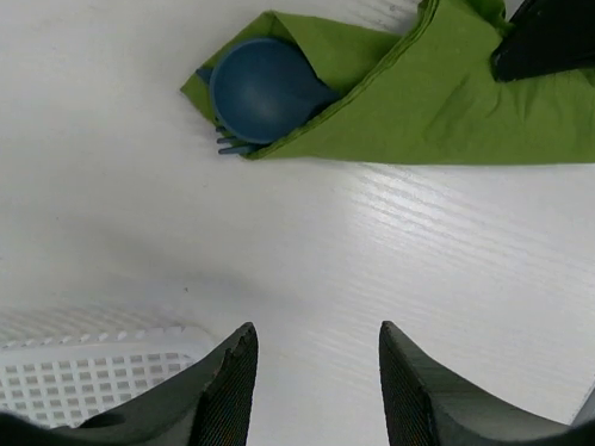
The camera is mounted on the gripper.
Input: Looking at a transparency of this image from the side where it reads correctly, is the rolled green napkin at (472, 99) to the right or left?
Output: right
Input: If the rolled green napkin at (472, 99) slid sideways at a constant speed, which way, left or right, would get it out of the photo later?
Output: left
